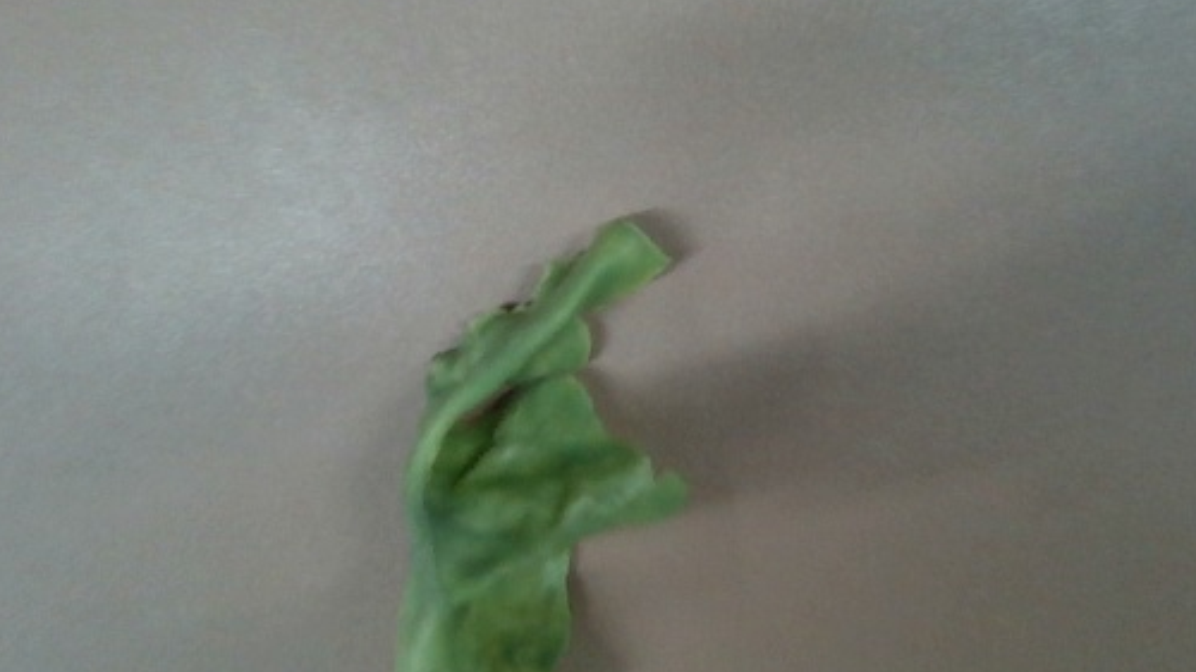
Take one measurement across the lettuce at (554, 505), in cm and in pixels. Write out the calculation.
True span ≈ 5.9 cm
Edge pixels: (406, 497), (674, 512)
Apparent span = √((674 − 406)² + (512 − 497)²) = 268 px
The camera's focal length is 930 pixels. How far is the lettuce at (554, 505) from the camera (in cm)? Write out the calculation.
Depth = focal length × true span / apparent span = 930 × 5.9 / 268 = 20.5 cm
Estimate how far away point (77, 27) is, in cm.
20.5
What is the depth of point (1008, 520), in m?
0.238
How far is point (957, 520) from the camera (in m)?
0.238
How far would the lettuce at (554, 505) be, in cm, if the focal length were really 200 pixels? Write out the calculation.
Depth = focal length × true span / apparent span = 200 × 5.9 / 268 = 4.4 cm
